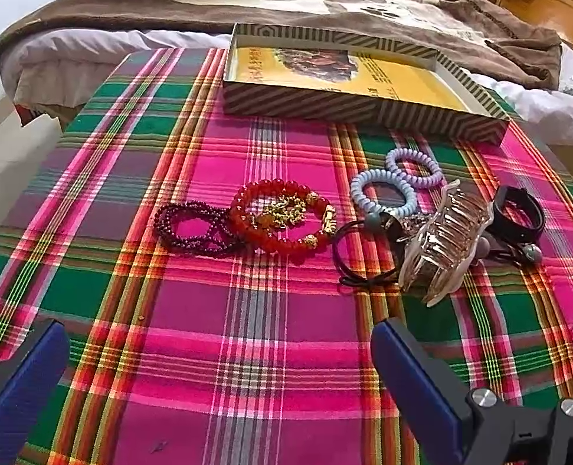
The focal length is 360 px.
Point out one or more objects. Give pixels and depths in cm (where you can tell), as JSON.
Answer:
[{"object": "red bead bracelet", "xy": [281, 216]}, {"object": "dark bead bracelet", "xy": [193, 227]}, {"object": "striped tray", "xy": [361, 104], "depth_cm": 32.8}, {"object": "black band", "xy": [518, 213]}, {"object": "plaid cloth", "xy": [226, 362], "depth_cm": 16.7}]

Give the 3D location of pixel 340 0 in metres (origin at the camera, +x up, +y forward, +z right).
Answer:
(0.836, 1.126, 0.233)

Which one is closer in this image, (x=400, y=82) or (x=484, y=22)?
(x=400, y=82)

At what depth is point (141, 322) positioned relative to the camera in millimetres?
174

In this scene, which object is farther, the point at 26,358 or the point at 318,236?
the point at 318,236

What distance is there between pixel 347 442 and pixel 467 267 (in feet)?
0.355

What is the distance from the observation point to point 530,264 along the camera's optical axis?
244 mm

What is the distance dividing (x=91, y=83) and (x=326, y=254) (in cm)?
64.8

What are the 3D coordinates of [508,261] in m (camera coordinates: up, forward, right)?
(-0.024, 0.242, 0.173)

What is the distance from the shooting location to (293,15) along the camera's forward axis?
0.810m

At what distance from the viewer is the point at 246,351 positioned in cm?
17.4

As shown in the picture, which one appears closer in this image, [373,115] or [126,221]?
[126,221]

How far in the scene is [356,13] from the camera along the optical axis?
2.936ft

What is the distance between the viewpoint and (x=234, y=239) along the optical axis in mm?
220

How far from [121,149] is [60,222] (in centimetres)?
9.2

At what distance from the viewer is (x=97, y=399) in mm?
141

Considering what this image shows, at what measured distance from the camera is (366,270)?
22.2 centimetres

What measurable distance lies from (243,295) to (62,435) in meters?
0.121
